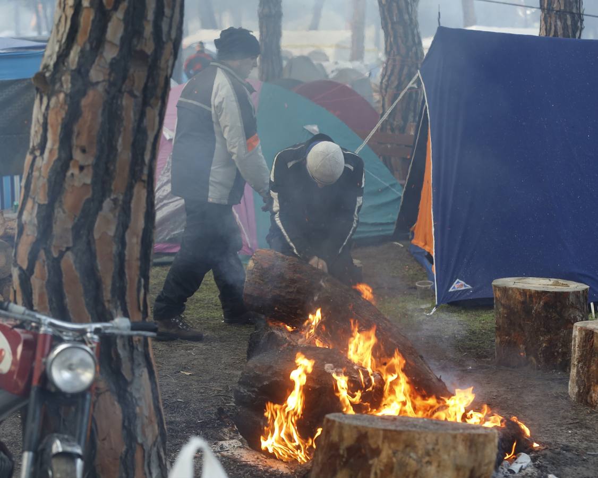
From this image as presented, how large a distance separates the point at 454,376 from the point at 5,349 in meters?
3.42

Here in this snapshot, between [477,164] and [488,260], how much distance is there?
0.92 m

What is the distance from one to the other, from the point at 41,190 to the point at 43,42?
704 centimetres

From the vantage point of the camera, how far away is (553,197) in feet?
21.0

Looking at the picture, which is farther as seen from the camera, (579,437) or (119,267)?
(579,437)

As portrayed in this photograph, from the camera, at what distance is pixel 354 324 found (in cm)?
424

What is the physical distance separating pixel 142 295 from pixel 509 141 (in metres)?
4.73

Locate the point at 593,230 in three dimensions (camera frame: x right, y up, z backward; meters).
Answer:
(2.83, 0.08, -6.46)

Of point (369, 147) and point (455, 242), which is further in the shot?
point (369, 147)

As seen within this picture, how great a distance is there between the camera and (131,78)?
2367 mm

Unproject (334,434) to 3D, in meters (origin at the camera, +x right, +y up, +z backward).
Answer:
(0.14, -0.79, -2.72)

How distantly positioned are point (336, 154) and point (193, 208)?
4.23ft

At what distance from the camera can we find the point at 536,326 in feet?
16.1

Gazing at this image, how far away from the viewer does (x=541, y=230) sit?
640 centimetres

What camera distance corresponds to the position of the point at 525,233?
20.9ft

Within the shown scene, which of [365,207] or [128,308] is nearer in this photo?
[128,308]

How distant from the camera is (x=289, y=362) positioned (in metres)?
3.58

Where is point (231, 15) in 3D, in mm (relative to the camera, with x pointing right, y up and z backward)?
(-5436, 17971, -54031)

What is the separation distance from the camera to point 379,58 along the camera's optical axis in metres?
32.7

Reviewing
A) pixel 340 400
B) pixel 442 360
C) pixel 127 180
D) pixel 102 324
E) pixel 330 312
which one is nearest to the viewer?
pixel 102 324

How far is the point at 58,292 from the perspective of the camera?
242 centimetres

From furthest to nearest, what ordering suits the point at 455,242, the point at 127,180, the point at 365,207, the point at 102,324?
the point at 365,207
the point at 455,242
the point at 127,180
the point at 102,324

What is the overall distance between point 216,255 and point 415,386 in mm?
2416
